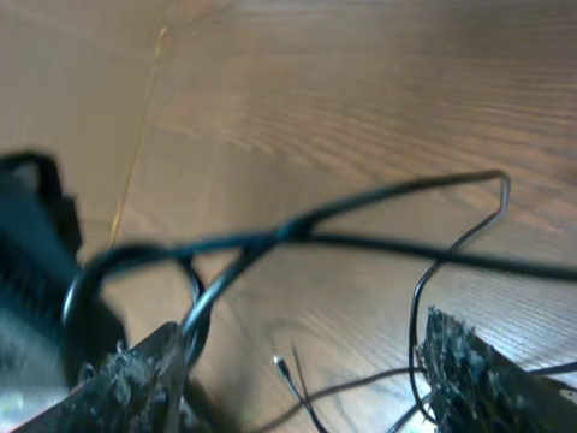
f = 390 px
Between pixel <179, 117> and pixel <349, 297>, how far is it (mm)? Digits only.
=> 530
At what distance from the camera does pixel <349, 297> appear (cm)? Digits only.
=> 42.0
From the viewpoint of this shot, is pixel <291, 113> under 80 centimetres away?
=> yes
